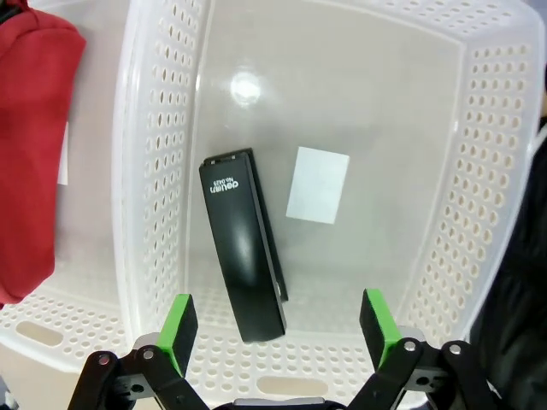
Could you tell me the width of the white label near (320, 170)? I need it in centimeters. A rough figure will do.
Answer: roughly 4 centimeters
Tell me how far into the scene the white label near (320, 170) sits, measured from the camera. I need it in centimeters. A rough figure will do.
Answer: roughly 21 centimeters
